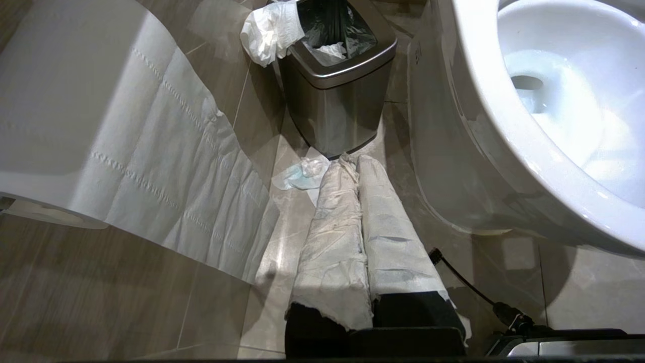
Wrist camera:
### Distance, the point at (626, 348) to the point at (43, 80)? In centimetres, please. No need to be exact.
62 centimetres.

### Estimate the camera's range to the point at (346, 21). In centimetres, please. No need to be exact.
64 centimetres.

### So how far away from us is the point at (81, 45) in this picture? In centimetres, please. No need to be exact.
14 centimetres.

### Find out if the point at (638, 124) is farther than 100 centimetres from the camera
No.

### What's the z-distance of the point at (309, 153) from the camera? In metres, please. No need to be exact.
0.78 metres.

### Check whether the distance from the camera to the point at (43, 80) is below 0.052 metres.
No.

